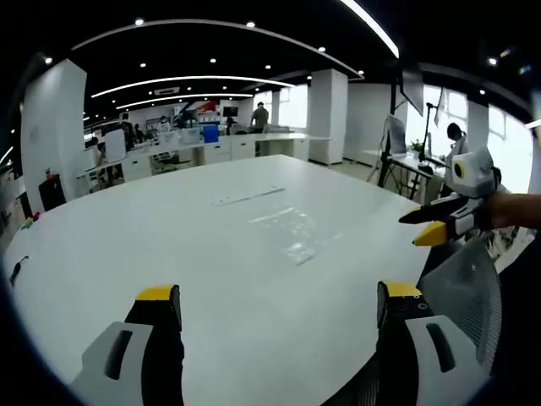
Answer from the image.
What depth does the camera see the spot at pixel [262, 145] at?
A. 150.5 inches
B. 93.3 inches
A. 150.5 inches

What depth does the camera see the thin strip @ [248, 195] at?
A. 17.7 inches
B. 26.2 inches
B. 26.2 inches

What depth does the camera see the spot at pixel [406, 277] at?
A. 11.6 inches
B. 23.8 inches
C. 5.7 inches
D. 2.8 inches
A. 11.6 inches

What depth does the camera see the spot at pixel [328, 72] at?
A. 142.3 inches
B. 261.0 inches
A. 142.3 inches

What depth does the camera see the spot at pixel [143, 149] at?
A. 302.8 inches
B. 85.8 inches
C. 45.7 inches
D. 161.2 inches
B. 85.8 inches

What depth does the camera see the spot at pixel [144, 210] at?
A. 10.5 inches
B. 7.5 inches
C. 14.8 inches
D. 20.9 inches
D. 20.9 inches

